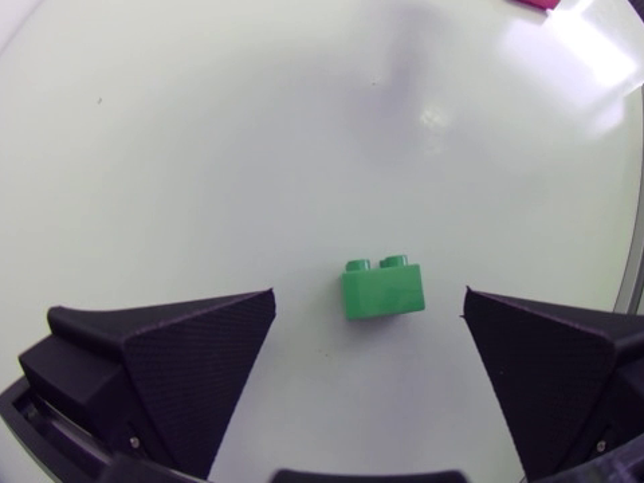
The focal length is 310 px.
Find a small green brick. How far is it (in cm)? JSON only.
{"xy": [383, 290], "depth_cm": 11.6}
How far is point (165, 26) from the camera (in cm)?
16.7
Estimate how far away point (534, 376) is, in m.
0.063
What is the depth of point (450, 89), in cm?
17.8
